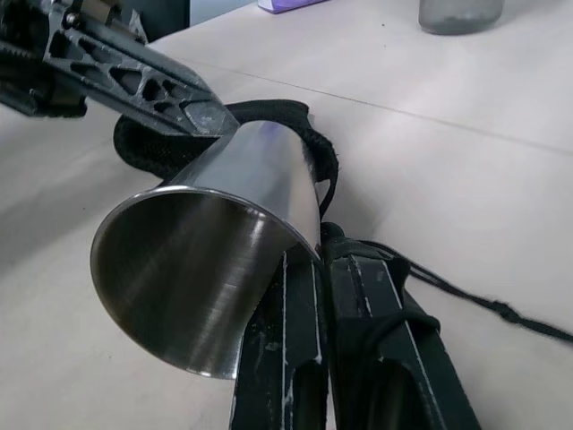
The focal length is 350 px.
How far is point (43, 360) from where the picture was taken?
approximately 16 centimetres
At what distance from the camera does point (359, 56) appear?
approximately 37 centimetres
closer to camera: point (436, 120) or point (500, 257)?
point (500, 257)
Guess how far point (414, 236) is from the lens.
approximately 17 centimetres
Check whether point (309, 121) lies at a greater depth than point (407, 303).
yes
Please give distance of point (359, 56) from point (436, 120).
approximately 16 centimetres
